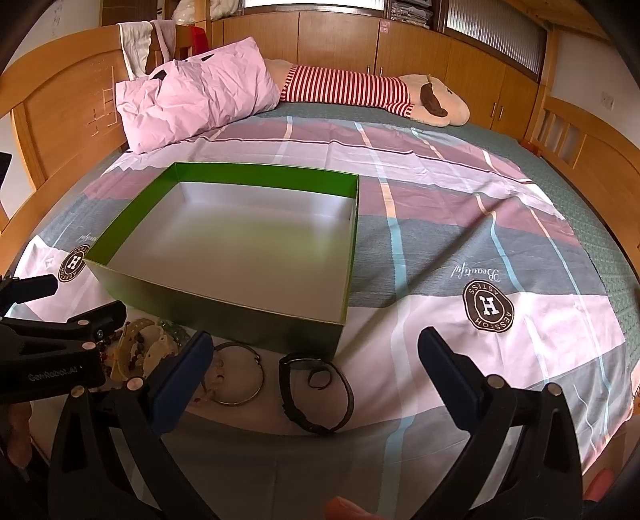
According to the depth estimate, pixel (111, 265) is 210mm from the camera.
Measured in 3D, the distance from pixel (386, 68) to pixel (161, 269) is 1252mm.
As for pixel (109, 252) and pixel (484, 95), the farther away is pixel (484, 95).
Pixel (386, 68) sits 889mm from the camera.
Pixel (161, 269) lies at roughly 259mm from the camera.
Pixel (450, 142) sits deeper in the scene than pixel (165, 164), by 172mm.
